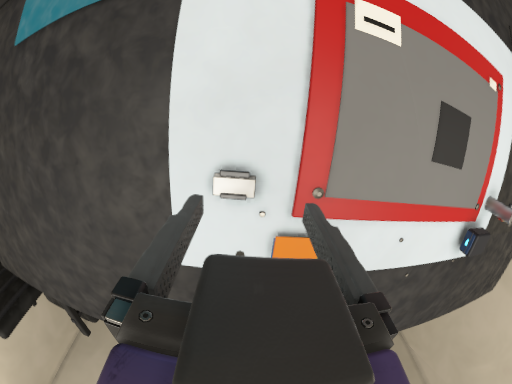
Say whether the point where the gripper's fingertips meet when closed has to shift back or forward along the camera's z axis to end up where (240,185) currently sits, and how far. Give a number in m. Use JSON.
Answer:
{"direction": "forward", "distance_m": 0.096}

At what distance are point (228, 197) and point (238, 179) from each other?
0.026 m

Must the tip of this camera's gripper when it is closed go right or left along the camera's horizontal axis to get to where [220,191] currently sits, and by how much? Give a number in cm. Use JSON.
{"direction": "left", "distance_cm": 4.3}

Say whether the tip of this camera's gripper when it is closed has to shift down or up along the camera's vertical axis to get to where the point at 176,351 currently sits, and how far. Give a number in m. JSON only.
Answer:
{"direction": "down", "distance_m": 0.027}

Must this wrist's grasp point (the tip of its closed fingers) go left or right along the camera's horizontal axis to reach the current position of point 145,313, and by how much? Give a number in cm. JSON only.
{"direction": "left", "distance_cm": 3.1}

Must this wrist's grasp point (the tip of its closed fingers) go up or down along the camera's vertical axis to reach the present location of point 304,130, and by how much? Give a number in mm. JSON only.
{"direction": "up", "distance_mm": 88}

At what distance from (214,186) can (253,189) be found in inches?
1.94

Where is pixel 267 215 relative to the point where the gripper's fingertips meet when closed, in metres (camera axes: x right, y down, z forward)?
(0.018, 0.019, 0.124)

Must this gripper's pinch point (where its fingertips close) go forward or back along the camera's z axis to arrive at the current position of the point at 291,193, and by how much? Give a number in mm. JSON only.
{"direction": "forward", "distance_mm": 112}

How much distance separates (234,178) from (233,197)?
0.078 ft

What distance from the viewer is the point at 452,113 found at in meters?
0.221

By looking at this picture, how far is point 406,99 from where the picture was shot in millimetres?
221

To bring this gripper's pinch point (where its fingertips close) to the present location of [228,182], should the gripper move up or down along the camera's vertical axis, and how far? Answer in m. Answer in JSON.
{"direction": "up", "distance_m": 0.025}

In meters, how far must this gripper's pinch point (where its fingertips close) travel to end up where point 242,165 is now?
0.109

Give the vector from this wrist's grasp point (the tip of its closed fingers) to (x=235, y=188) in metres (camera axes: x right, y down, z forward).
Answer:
(-0.024, -0.018, 0.097)

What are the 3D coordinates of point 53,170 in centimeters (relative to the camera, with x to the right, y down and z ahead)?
(-37.7, -4.0, 26.5)

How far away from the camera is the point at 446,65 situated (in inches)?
7.65

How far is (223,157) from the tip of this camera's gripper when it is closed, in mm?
116

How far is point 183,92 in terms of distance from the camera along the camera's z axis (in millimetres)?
230

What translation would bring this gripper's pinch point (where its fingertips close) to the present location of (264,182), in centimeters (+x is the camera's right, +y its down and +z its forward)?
(1.3, -2.6, 10.6)
